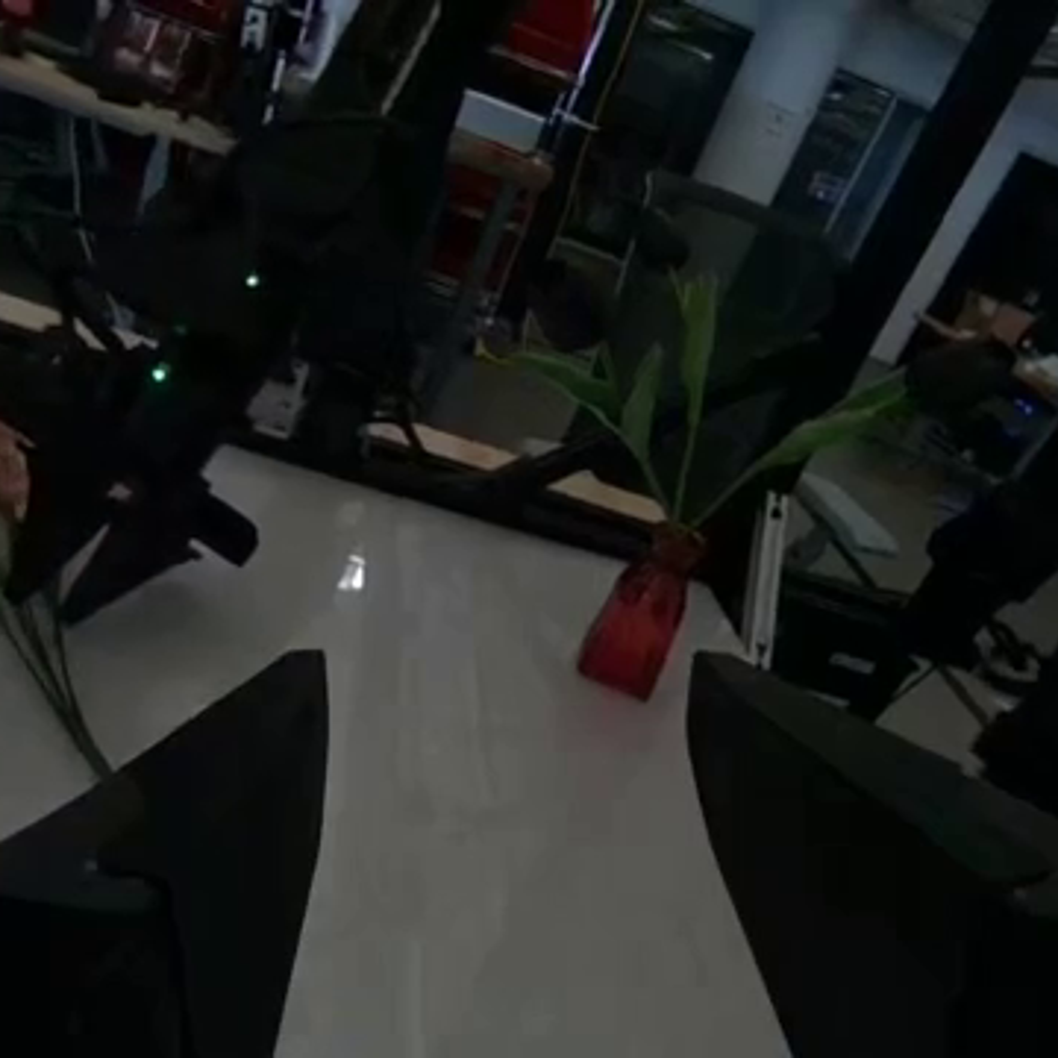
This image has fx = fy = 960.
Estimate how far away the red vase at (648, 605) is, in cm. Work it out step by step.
Physical size ≈ 11.6 cm
Endpoints: (608, 687), (687, 529)
Size in pixels = √((687 − 608)² + (687 − 529)²) = 177 px
Distance = focal length × physical size / size in pixels = 960 × 11.6 / 177 = 62.9 cm
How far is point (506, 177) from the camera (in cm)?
257.6
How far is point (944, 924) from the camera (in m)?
0.062
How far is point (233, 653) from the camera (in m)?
0.535
